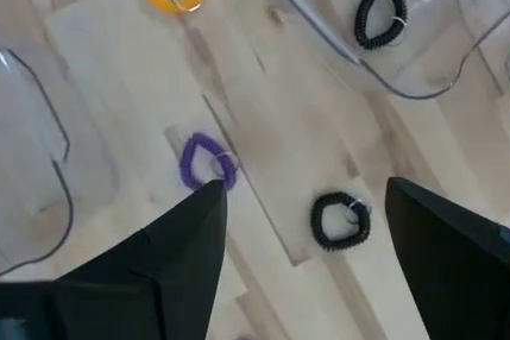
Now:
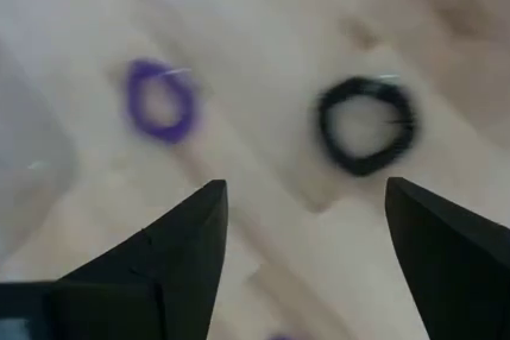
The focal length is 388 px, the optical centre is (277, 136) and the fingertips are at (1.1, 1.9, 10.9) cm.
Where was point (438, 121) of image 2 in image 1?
[377, 230]
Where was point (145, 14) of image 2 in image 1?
[213, 103]
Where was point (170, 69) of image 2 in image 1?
[220, 147]
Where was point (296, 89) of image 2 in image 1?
[303, 188]
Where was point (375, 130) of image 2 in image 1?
[342, 225]
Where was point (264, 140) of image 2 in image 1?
[273, 213]
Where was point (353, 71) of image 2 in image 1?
[340, 188]
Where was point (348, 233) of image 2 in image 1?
[310, 282]
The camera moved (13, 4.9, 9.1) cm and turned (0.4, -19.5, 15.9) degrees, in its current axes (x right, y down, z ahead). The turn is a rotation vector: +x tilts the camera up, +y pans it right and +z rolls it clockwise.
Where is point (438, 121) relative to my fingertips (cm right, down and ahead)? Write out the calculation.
Match in image 1: (377, 230)
Lens distortion: small
Without the rotation = (377, 230) rotated by (-0.4, 19.5, -15.9) degrees = (565, 193)
Shift in x = 565 − 438 = 127 px
Pixels from centre = 565 − 277 = 288 px
Depth = (focal length × move right − pixels from centre × move ahead) ÷ shift = (388 × 13 − 288 × 9.1) ÷ 127 = (5044 − 2620.8) ÷ 127 = 2423.2 ÷ 127 = 19.1 cm
Right of the camera = (x − centre x) × depth ÷ focal length = (438 − 277) × 19.1 ÷ 388 = 7.9 cm
Down from the camera = (y − centre y) × depth ÷ focal length = (121 − 136) × 19.1 ÷ 388 = -0.7 cm
Offset = (right, down, depth) − fingertips = (7.9, -0.7, 19.1) − (1.1, 1.9, 10.9) = (6.8, -2.6, 8.2) cm
Between the fingers? no
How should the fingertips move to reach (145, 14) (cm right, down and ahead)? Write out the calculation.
Match in image 1: (213, 103)
Lens distortion: small
Without the rotation = (213, 103) rotated by (-0.4, 19.5, -15.9) degrees = (338, 106)
Shift in x = 338 − 145 = 193 px
Pixels from centre = 338 − 277 = 61 px
Depth = (focal length × move right − pixels from centre × move ahead) ÷ shift = (388 × 13 − 61 × 9.1) ÷ 193 = (5044 − 555.1) ÷ 193 = 4488.9 ÷ 193 = 23.3 cm
Right of the camera = (x − centre x) × depth ÷ focal length = (145 − 277) × 23.3 ÷ 388 = -7.9 cm
Down from the camera = (y − centre y) × depth ÷ focal length = (14 − 136) × 23.3 ÷ 388 = -7.3 cm
Offset = (right, down, depth) − fingertips = (-7.9, -7.3, 23.3) − (1.1, 1.9, 10.9) = (-9.0, -9.2, 12.4) cm
Between the fingers? no
